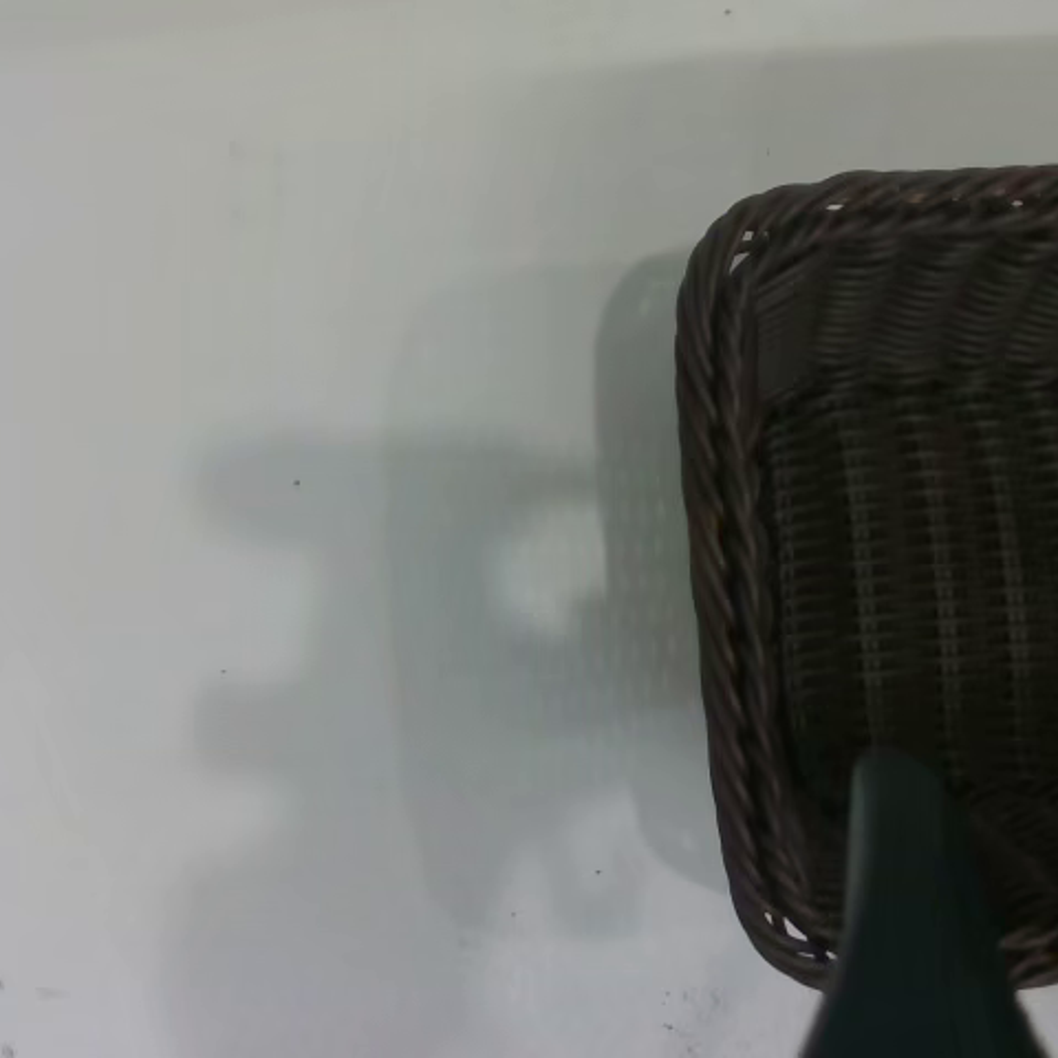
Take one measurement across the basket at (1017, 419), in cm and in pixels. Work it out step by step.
Actual size: about 19.6 cm
Edges: (1011, 169), (1054, 979)
Size in pixels = sqrt((1054 - 1011)^2 + (979 - 169)^2) = 811 px
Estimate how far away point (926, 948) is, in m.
0.094
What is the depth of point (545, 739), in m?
0.412
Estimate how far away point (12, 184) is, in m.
0.393
